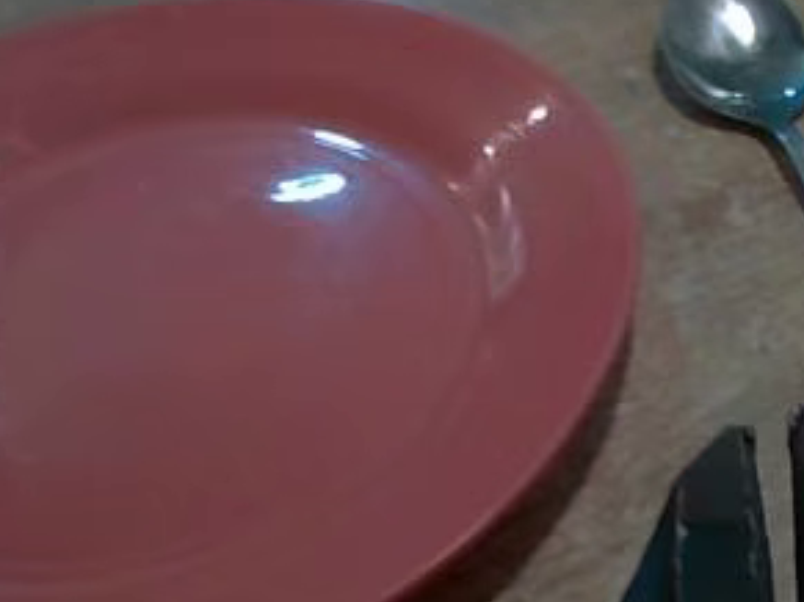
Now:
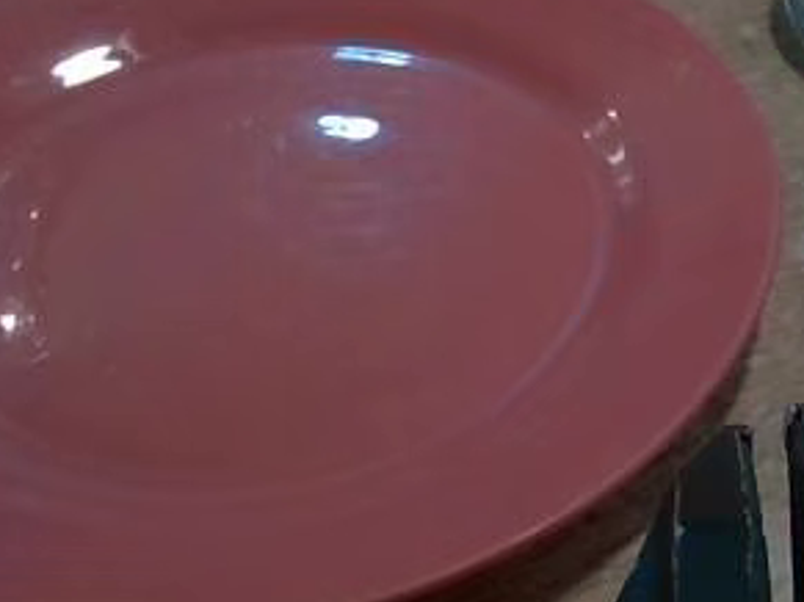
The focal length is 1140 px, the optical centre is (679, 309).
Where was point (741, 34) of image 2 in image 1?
[624, 76]
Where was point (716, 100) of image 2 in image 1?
[585, 151]
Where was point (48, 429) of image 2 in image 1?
out of view
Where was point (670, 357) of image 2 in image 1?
[525, 416]
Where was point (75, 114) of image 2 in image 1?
out of view
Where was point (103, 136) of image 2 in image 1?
out of view
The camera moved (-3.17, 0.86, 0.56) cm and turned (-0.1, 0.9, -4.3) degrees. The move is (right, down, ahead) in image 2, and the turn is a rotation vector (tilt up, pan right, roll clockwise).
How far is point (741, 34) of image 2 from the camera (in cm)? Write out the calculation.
Same point in image 1: (624, 76)
Lens distortion: small
Without the rotation = (624, 76) rotated by (0.1, -0.9, 4.3) degrees = (624, 70)
Disparity in x = 624 − 741 = -117 px
Pixels from centre = 624 − 679 = -55 px
Depth = (focal length × move right − pixels from centre × move ahead) / disparity = (1140 × (-3.17) − (-55) × 0.56) / (-117) = (-3613.8 − (-30.8)) / (-117) = -3583 / (-117) = 30.6 cm
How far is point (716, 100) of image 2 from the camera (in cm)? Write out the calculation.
Same point in image 1: (585, 151)
Lens distortion: small
Without the rotation = (585, 151) rotated by (0.1, -0.9, 4.3) degrees = (579, 141)
Disparity in x = 579 − 716 = -137 px
Pixels from centre = 579 − 679 = -100 px
Depth = (focal length × move right − pixels from centre × move ahead) / disparity = (1140 × (-3.17) − (-100) × 0.56) / (-137) = (-3613.8 − (-56)) / (-137) = -3557.8 / (-137) = 26.0 cm
